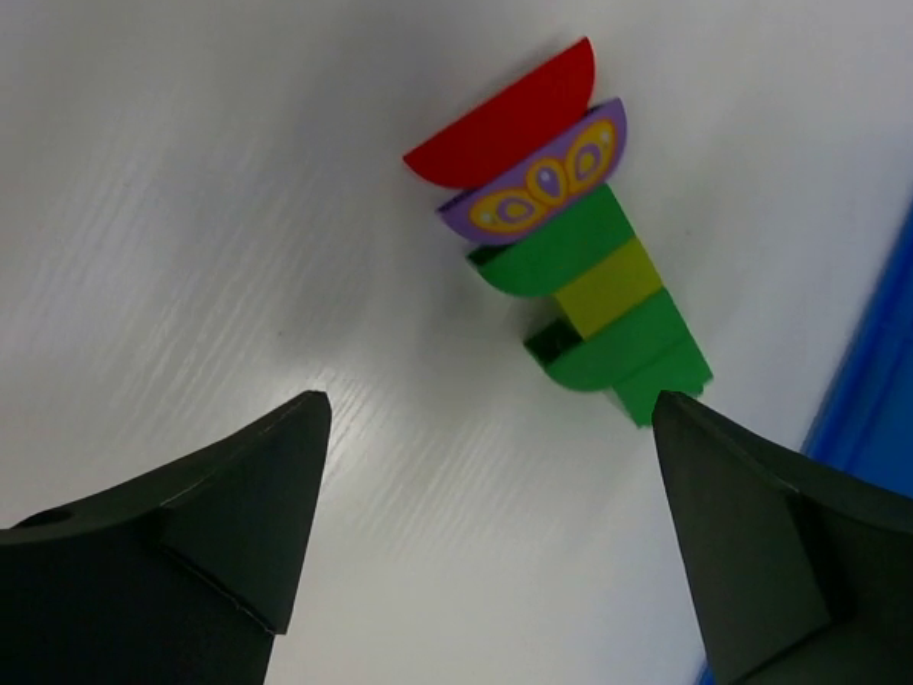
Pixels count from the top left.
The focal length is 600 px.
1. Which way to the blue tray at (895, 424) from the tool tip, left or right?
right
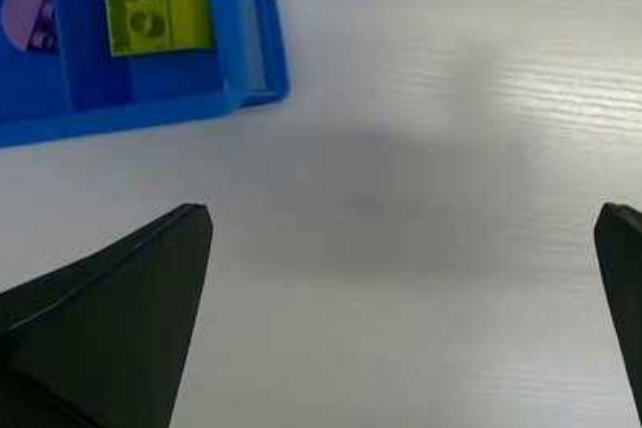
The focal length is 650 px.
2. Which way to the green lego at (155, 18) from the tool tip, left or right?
left
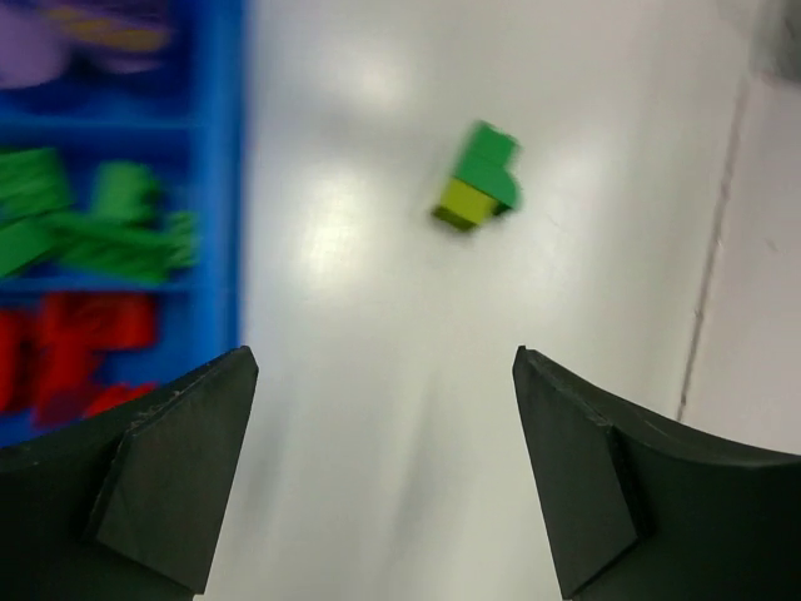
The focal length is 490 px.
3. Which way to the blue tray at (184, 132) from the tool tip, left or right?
left
